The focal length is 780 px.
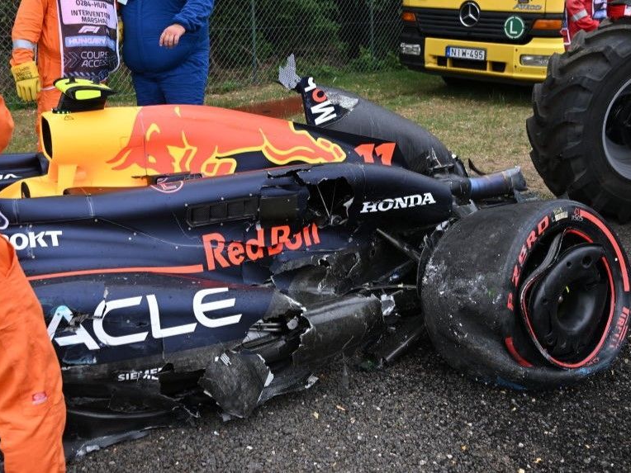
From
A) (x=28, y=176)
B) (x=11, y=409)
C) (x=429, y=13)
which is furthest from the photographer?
(x=429, y=13)

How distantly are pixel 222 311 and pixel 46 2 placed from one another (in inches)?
105

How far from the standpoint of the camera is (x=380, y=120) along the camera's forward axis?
12.3 ft

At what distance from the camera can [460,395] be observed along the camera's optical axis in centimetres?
324

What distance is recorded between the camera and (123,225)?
2.92 m

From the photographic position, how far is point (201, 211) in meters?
3.02

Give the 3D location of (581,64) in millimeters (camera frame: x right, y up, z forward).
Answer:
(1572, 1017, 4660)

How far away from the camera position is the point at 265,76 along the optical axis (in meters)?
11.7

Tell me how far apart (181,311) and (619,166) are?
10.6ft

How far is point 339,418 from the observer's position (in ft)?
10.2

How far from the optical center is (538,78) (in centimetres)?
887

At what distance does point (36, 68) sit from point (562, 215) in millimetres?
3049

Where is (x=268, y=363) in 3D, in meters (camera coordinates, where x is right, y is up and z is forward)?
(-0.18, -0.50, 3.05)

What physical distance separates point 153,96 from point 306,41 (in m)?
7.87

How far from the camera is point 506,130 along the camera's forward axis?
7.78 meters

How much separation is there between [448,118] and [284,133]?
211 inches

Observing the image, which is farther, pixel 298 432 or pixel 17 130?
pixel 17 130

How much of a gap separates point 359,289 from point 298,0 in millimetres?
9766

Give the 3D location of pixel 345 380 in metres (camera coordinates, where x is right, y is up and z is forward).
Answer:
(0.13, -0.60, 3.28)

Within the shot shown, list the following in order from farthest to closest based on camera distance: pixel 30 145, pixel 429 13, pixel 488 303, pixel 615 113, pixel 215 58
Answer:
pixel 215 58
pixel 429 13
pixel 30 145
pixel 615 113
pixel 488 303

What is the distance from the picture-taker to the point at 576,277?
3204 mm

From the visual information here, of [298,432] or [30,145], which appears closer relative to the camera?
[298,432]

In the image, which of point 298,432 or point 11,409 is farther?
point 298,432
